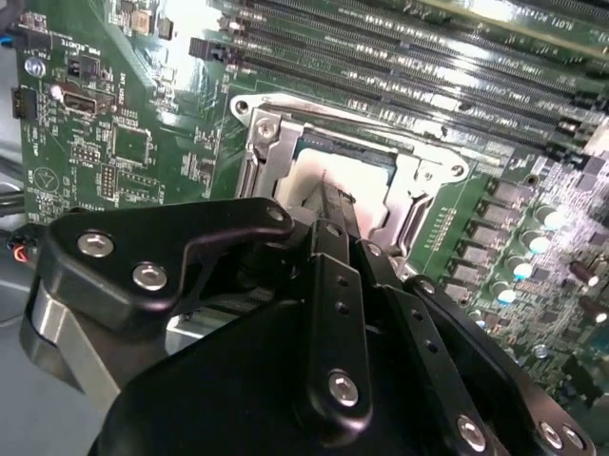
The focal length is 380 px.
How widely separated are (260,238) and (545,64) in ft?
0.419

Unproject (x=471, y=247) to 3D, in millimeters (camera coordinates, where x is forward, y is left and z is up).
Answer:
(169, -76, -10)

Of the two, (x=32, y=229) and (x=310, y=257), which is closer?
(x=310, y=257)

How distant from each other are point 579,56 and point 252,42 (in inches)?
4.84

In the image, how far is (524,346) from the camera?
19.8 cm

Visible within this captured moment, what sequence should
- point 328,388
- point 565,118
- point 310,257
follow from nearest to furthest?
point 328,388 < point 310,257 < point 565,118

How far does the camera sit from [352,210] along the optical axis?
15.3 centimetres

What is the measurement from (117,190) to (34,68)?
0.059 meters

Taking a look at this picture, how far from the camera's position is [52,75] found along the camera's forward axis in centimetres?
15.8

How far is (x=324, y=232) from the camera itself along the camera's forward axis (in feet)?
0.383

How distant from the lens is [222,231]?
0.304ft

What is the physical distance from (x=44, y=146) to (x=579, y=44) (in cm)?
22.7

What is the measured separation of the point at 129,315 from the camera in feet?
0.214

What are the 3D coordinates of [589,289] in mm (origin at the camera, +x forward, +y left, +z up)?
(181, -139, -31)

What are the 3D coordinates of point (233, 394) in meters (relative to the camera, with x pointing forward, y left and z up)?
(0.061, 0.011, -0.028)

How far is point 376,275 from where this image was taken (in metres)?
0.111

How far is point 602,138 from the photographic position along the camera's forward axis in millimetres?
135

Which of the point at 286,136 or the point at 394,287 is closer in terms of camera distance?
the point at 394,287

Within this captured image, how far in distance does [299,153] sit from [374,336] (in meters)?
0.089

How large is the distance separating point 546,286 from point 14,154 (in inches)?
10.83

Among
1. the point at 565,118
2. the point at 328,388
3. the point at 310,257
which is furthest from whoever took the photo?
the point at 565,118

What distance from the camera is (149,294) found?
0.219 feet

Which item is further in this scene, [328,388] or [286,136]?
[286,136]
